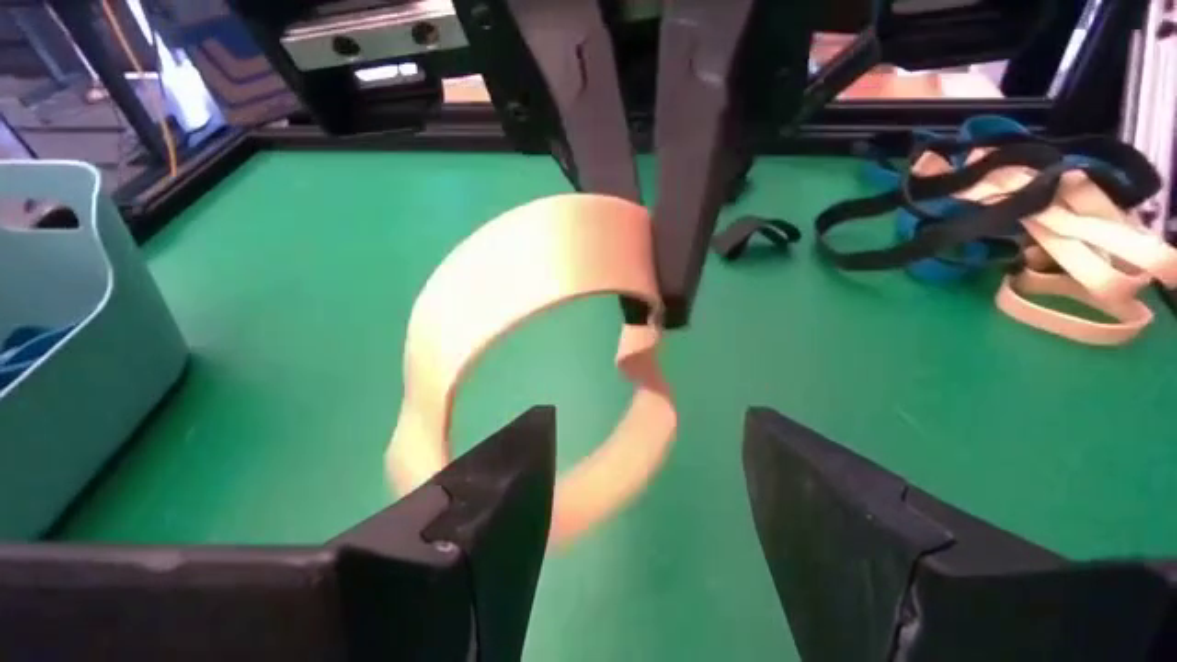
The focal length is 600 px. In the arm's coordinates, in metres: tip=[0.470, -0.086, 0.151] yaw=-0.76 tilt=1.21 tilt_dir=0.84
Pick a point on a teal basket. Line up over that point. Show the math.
Teal basket: pixel (79, 291)
Where the gripper would land: (648, 441)
Offset right in the picture ≈ -0.339 m
Offset up in the picture ≈ 0.223 m
Picture right, in the arm's axes = (cos(yaw), sin(yaw)) = (cos(-0.76), sin(-0.76)) = (0.725, -0.689)
Picture up, in the arm's axes = (-sin(yaw), cos(yaw)) = (0.689, 0.725)
Move = offset right * picture right + offset up * picture up = -0.339 * (0.725, -0.689) + 0.223 * (0.689, 0.725) = (-0.092, 0.395) m
New position = tip + move = (0.470, -0.086) + (-0.092, 0.395) = (0.378, 0.309) m
Distance to move = sqrt((-0.092)^2 + 0.395^2) = 0.406 m
Lined up already (within 0.02 m)? 0.406 >= 0.02, so no
